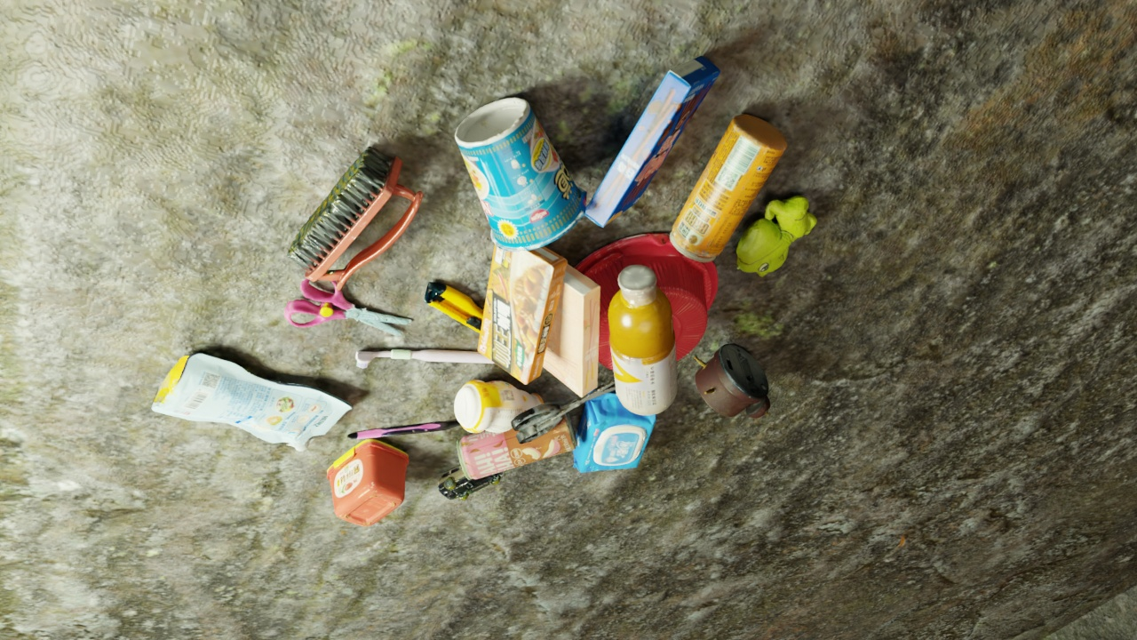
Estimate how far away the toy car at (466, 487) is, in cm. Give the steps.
Opposite edges: (443, 474), (498, 482)
Actual span across the view ≈ 7.4 cm
Apparent span = √((498 - 443)² + (482 - 474)²) = 56 px
Focal length ≈ 820 px
Depth = focal length · actual span / apparent span = 820 · 7.4 / 56 = 108.4 cm
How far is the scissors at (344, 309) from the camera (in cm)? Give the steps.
Opposite edges: (292, 300), (403, 335)
Actual span across the view ≈ 12.1 cm
Apparent span = √((403 - 292)² + (335 - 300)²) = 116 px
Depth = focal length · actual span / apparent span = 820 · 12.1 / 116 = 85.5 cm
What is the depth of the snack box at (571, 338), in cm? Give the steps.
Opposite edges: (578, 270), (569, 389)
Actual span across the view ≈ 12.9 cm
Apparent span = √((578 - 569)² + (389 - 270)²) = 119 px
Depth = focal length · actual span / apparent span = 820 · 12.9 / 119 = 88.9 cm
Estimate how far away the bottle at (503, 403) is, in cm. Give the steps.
Opposite edges: (453, 403), (542, 403)
Actual span across the view ≈ 10.7 cm
Apparent span = 542 - 453 = 89 px
Depth = focal length · actual span / apparent span = 820 · 10.7 / 89 = 98.6 cm
